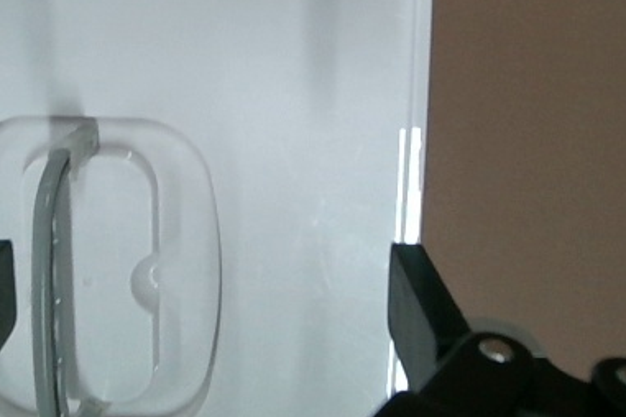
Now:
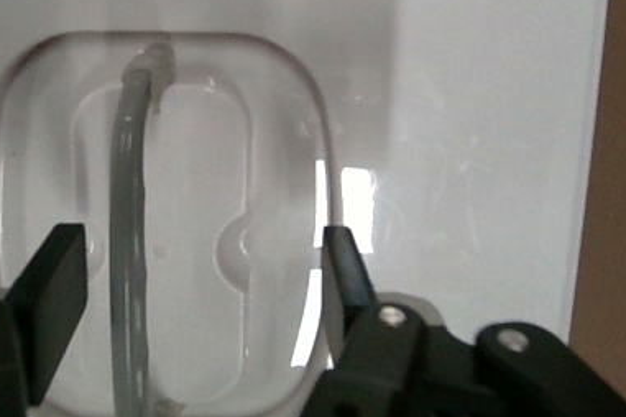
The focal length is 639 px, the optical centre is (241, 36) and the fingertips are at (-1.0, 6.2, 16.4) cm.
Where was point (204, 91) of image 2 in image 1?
[120, 161]
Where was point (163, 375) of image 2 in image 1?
[90, 379]
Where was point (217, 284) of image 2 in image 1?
[132, 309]
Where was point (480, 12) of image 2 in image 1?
[323, 105]
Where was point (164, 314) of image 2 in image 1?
[90, 331]
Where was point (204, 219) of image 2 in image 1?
[121, 257]
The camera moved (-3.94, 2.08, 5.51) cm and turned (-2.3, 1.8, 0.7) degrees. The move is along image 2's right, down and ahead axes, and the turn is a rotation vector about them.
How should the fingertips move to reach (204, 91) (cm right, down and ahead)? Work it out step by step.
Same point in image 1: (120, 161)
Lens distortion: small
With the camera's turn undone = (120, 161) rotated by (2.3, -1.8, -0.7) degrees = (101, 137)
Shift in x = 101 − 204 = -103 px
Pixels from centre = 101 − 241 = -140 px
Depth = (focal length × move right − pixels from centre × move ahead) / shift = (639 × (-3.94) − (-140) × 5.51) / (-103) = (-2517.66 − (-771.4)) / (-103) = -1746.26 / (-103) = 17.0 cm
Right of the camera = (x − centre x) × depth / focal length = (204 − 241) × 17.0 / 639 = -1.0 cm
Down from the camera = (y − centre y) × depth / focal length = (91 − 36) × 17.0 / 639 = 1.5 cm
Offset = (right, down, depth) − fingertips = (-1.0, 1.5, 17.0) − (-1.0, 6.2, 16.4) = (0.0, -4.7, 0.6) cm
If I closed now, would that point be between the fingertips? no
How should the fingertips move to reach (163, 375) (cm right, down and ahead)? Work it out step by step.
Same point in image 1: (90, 379)
Lens distortion: small
With the camera's turn undone = (90, 379) rotated by (2.3, -1.8, -0.7) degrees = (76, 351)
Shift in x = 76 − 163 = -87 px
Pixels from centre = 76 − 241 = -165 px
Depth = (focal length × move right − pixels from centre × move ahead) / shift = (639 × (-3.94) − (-165) × 5.51) / (-87) = (-2517.66 − (-909.15)) / (-87) = -1608.51 / (-87) = 18.5 cm
Right of the camera = (x − centre x) × depth / focal length = (163 − 241) × 18.5 / 639 = -2.3 cm
Down from the camera = (y − centre y) × depth / focal length = (375 − 36) × 18.5 / 639 = 9.8 cm
Offset = (right, down, depth) − fingertips = (-2.3, 9.8, 18.5) − (-1.0, 6.2, 16.4) = (-1.3, 3.6, 2.1) cm
If I closed now, would that point be between the fingertips? no
